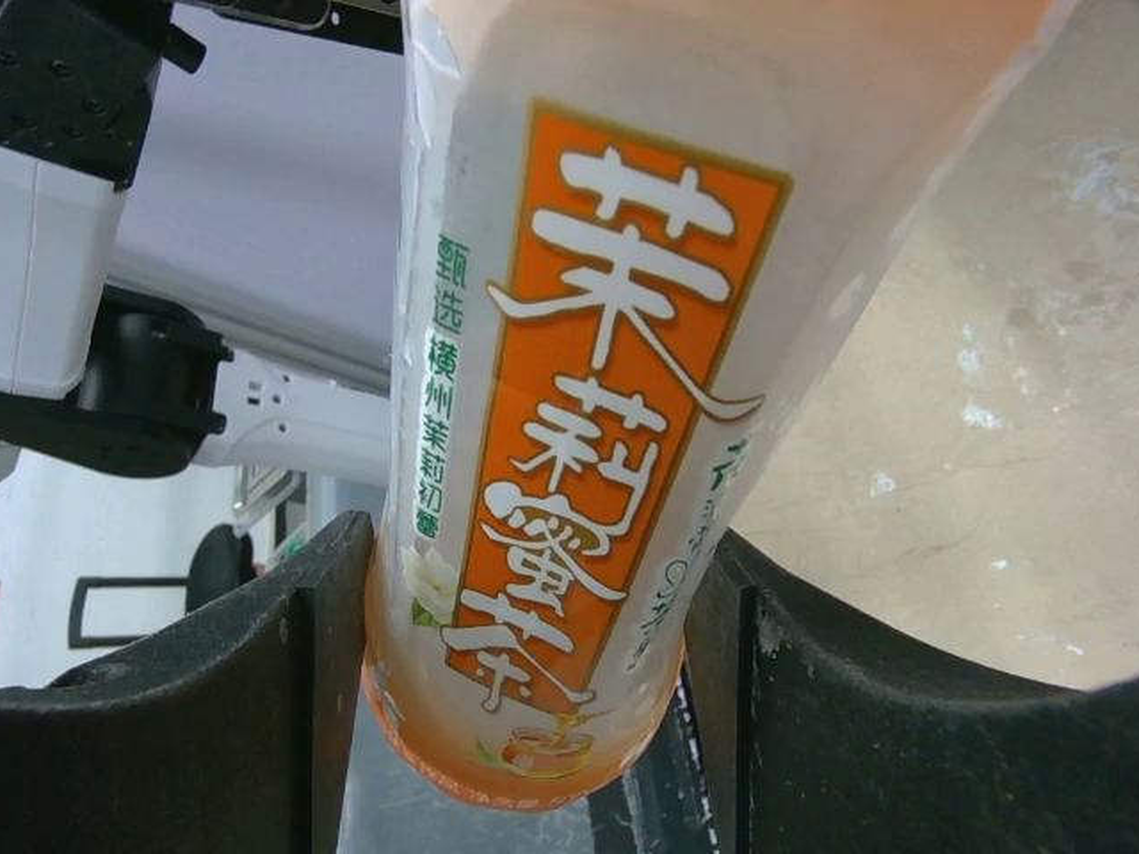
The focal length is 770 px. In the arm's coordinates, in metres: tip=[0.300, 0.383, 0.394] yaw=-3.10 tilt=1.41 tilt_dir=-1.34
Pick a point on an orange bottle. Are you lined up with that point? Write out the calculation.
Orange bottle: at (680, 159)
Going straight down, the gripper lands at: (1102, 675)
Error right in the picture ≈ 0.080 m, after correcting for the viewing angle (in raw pixels, the point is left of the landing spot)
Error up in the picture ≈ 0.000 m
Picture right, in the arm's axes = (cos(yaw), sin(yaw)) = (cos(-3.10), sin(-3.10)) = (-0.999, -0.042)
Picture up, in the arm's axes = (-sin(yaw), cos(yaw)) = (0.042, -0.999)
Move = error right × picture right + error up × picture up = 0.080 × (-0.999, -0.042) + 0.000 × (0.042, -0.999) = (-0.080, -0.003) m
Target = tip + move = (0.300, 0.383) + (-0.080, -0.003) = (0.220, 0.380) m
Length of the move = √((-0.080)² + (-0.003)²) = 0.080 m
Lined up (within 0.02 m)? 0.080 ≥ 0.02, so no
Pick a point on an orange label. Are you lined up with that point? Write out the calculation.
Orange label: at (650, 214)
Going straight down, the gripper lands at: (1102, 675)
Error right in the picture ≈ 0.075 m, after correcting for the viewing angle (in raw pixels, the point is left of the landing spot)
Error up in the picture ≈ -0.002 m
Picture right, in the arm's axes = (cos(yaw), sin(yaw)) = (cos(-3.10), sin(-3.10)) = (-0.999, -0.042)
Picture up, in the arm's axes = (-sin(yaw), cos(yaw)) = (0.042, -0.999)
Move = error right × picture right + error up × picture up = 0.075 × (-0.999, -0.042) + (-0.002) × (0.042, -0.999) = (-0.075, -0.001) m
Target = tip + move = (0.300, 0.383) + (-0.075, -0.001) = (0.225, 0.382) m
Length of the move = √((-0.075)² + (-0.001)²) = 0.075 m
Lined up (within 0.02 m)? 0.075 ≥ 0.02, so no
